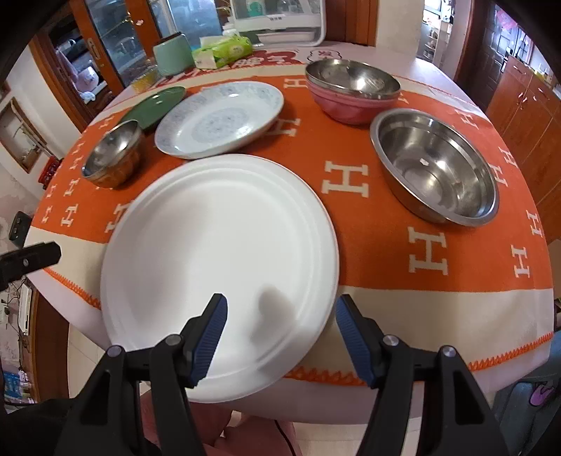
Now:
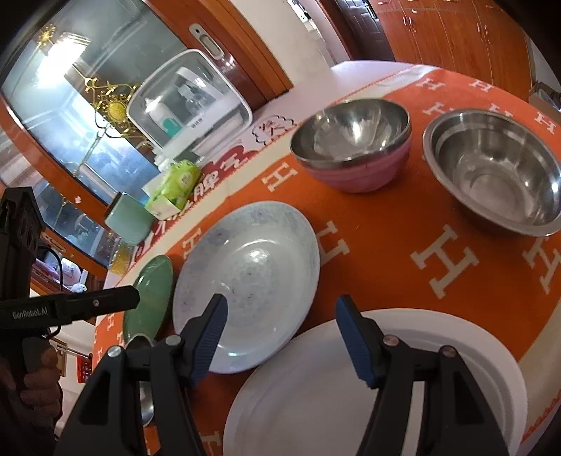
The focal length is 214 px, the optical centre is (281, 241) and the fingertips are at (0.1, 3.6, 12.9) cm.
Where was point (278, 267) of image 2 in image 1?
[247, 121]
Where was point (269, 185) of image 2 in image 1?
[286, 83]
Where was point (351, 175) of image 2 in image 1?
[324, 94]
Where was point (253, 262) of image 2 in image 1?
[235, 113]
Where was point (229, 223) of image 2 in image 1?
[241, 86]
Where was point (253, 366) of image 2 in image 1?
[185, 157]
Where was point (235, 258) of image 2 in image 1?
[227, 107]
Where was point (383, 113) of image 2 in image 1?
[385, 85]
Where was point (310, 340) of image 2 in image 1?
[227, 157]
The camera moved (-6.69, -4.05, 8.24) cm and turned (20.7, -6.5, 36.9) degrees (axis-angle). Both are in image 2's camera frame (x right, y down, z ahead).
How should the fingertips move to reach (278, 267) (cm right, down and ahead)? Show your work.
In image 1: (247, 121)
Lens distortion: too large to triangulate
Estimated depth ≈ 20.1 cm
Right of the camera = (x - centre x) · depth / focal length = (278 - 281) · 20.1 / 214 = -0.3 cm
Down from the camera = (y - centre y) · depth / focal length = (267 - 241) · 20.1 / 214 = 2.4 cm
Offset = (right, down, depth) - fingertips = (-0.3, 2.4, 20.1) - (0.1, 3.6, 12.9) = (-0.4, -1.2, 7.2) cm
Between the fingers? no
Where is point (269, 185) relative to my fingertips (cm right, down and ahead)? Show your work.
In image 1: (286, 83)
Lens distortion: too large to triangulate
Estimated depth ≈ 29.6 cm
Right of the camera ≈ -1.6 cm
Down from the camera ≈ -8.0 cm
Offset = (right, down, depth) - fingertips = (-1.6, -8.0, 29.6) - (0.1, 3.6, 12.9) = (-1.7, -11.6, 16.7) cm
Between the fingers? no
